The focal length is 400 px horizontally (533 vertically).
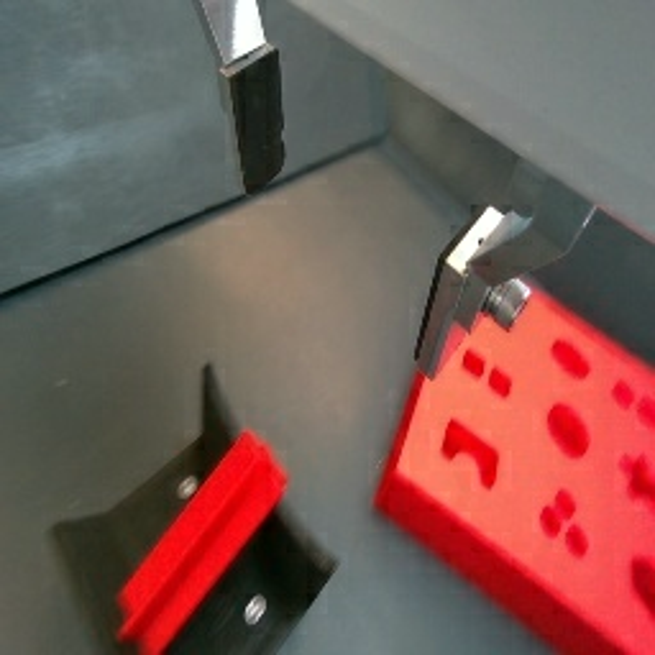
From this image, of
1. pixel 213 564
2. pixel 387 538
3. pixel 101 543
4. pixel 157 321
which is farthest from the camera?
pixel 157 321

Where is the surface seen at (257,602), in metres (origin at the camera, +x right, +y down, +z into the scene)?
(-0.040, 0.130, 0.250)

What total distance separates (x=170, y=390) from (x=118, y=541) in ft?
0.304

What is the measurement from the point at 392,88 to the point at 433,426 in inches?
16.26

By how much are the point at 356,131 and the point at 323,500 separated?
0.395 m

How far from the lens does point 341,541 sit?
293mm

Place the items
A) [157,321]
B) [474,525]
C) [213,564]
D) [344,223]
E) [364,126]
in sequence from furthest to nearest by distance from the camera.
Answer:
1. [364,126]
2. [344,223]
3. [157,321]
4. [474,525]
5. [213,564]

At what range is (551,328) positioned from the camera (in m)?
0.392

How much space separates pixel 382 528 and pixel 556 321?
0.799 ft

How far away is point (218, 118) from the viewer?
1.396 ft

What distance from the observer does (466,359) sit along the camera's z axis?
1.151 ft

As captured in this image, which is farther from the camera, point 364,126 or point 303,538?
point 364,126

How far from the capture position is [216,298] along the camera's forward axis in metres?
0.374

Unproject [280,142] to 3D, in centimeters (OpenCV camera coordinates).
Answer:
(-1.6, -5.7, 16.2)

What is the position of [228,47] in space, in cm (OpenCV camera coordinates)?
(-3.1, -7.1, 13.5)

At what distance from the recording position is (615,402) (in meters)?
0.363

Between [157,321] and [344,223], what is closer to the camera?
[157,321]

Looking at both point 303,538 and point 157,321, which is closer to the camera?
point 303,538

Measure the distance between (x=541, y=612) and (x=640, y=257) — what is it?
322 millimetres

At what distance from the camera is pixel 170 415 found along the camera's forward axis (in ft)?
1.008

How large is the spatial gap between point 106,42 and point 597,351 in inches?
20.29

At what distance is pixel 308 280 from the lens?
0.414 metres

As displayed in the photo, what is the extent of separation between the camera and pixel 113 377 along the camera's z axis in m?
0.311
